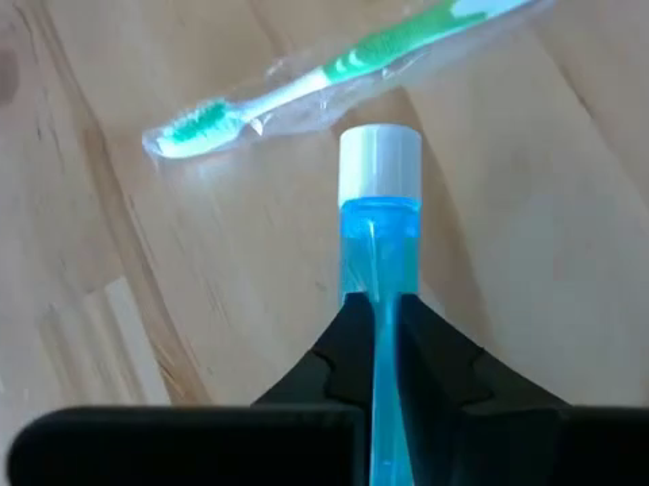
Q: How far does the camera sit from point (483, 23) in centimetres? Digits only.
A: 15.8
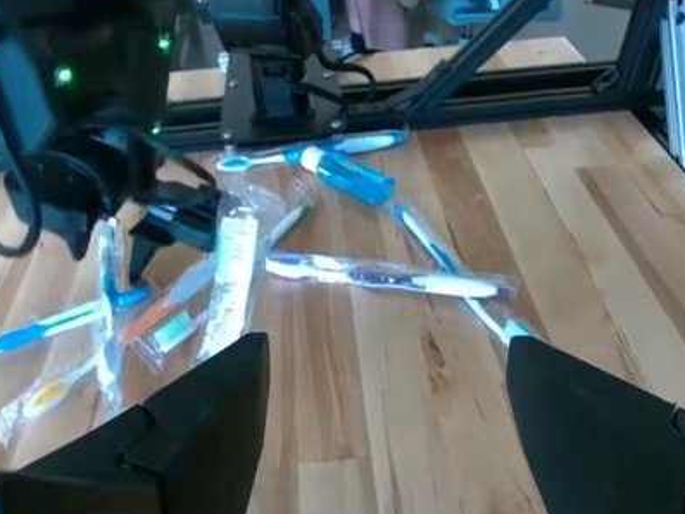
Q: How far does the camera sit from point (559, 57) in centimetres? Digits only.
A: 65.9
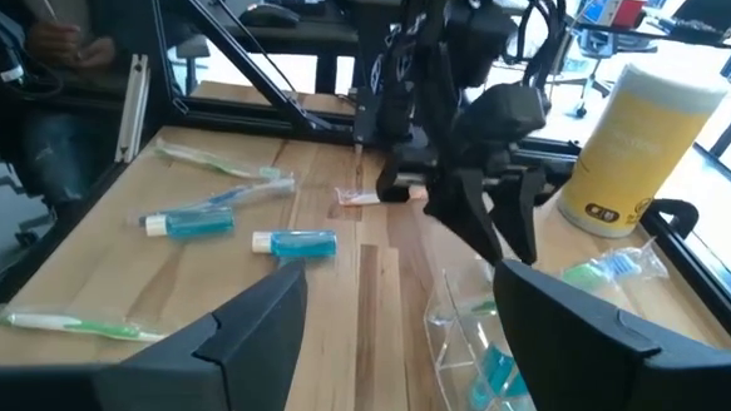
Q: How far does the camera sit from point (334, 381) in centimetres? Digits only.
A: 34.4
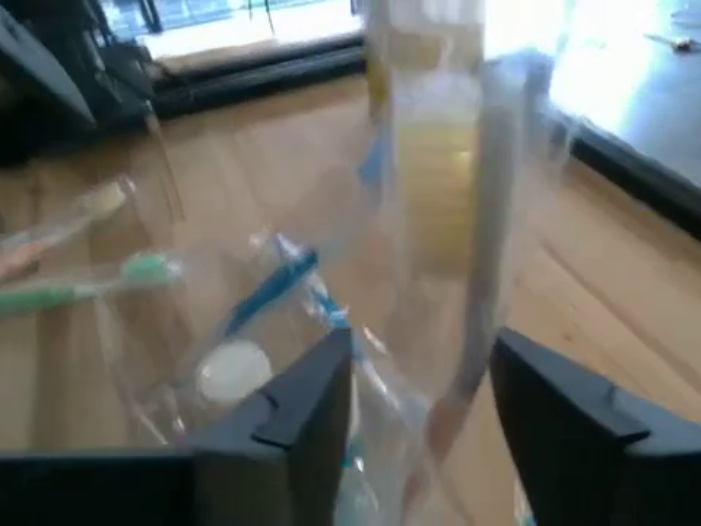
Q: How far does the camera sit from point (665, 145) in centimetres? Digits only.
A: 189.0
